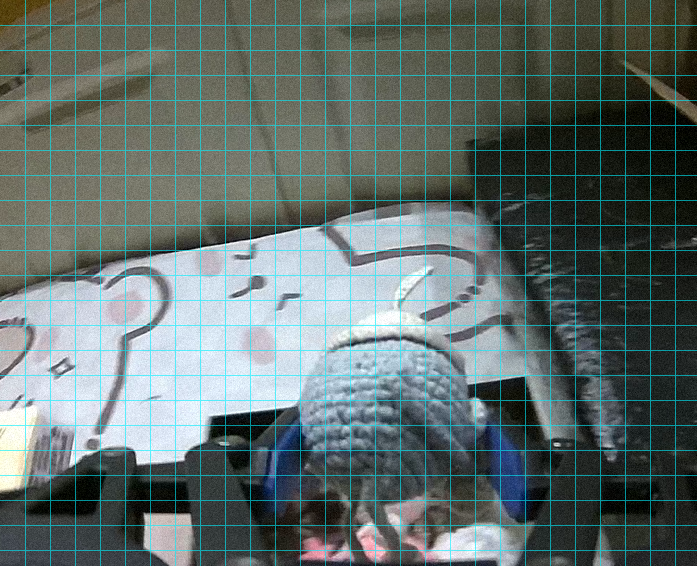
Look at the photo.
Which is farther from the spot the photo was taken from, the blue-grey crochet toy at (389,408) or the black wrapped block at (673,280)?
the black wrapped block
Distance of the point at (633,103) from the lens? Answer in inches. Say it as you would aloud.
eighteen inches
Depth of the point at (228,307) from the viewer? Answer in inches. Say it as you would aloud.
nineteen inches
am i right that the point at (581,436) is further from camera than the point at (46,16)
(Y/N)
N
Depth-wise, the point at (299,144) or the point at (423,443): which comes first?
the point at (423,443)
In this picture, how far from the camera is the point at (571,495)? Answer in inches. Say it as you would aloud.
three inches
